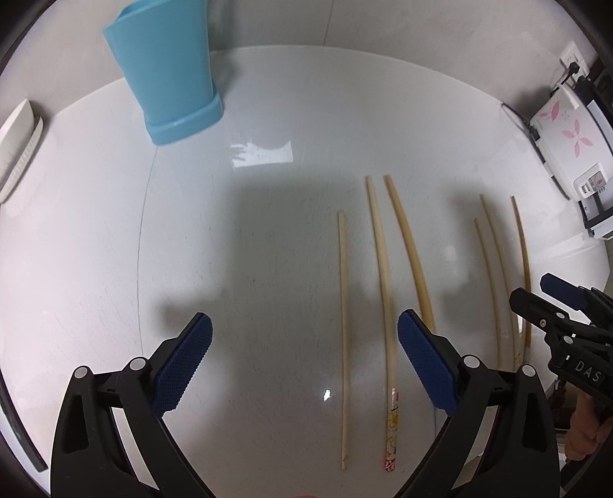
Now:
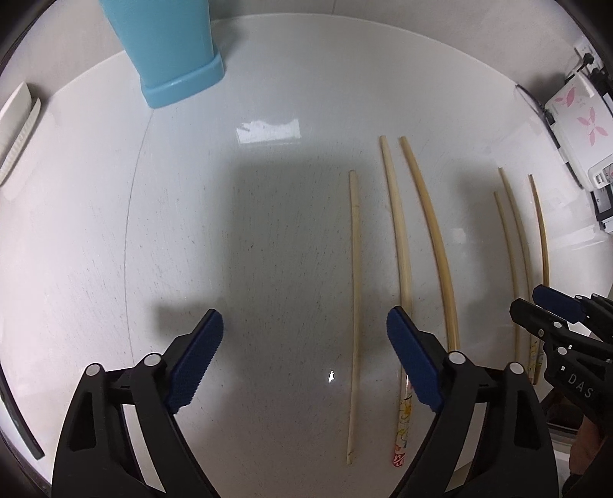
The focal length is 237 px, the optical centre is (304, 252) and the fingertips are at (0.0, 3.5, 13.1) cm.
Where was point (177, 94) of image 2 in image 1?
[181, 133]
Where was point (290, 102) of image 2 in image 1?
[285, 132]
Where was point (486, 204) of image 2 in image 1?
[470, 225]
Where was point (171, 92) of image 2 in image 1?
[174, 130]
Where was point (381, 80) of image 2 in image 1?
[369, 113]
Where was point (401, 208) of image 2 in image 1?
[384, 243]
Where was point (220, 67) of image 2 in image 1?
[219, 108]
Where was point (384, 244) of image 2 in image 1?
[369, 275]
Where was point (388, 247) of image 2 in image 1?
[373, 278]
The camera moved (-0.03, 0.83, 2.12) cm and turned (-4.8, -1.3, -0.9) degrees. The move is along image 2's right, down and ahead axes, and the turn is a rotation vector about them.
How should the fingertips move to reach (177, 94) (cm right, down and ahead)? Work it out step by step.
Match in image 1: (181, 133)
Lens distortion: too large to triangulate
Depth ≈ 14.1 cm
Right of the camera ≈ -10.4 cm
Down from the camera ≈ -13.0 cm
Offset = (right, down, depth) - fingertips = (-10.4, -13.0, 14.1) - (0.0, 3.5, 13.1) = (-10.4, -16.5, 1.0) cm
Would closing now pinch that exact spot? no
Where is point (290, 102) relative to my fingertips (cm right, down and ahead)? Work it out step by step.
Match in image 1: (285, 132)
Lens distortion: too large to triangulate
Depth ≈ 15.4 cm
Right of the camera ≈ -1.0 cm
Down from the camera ≈ -11.4 cm
Offset = (right, down, depth) - fingertips = (-1.0, -11.4, 15.4) - (0.0, 3.5, 13.1) = (-1.0, -14.9, 2.3) cm
Would closing now pinch that exact spot? no
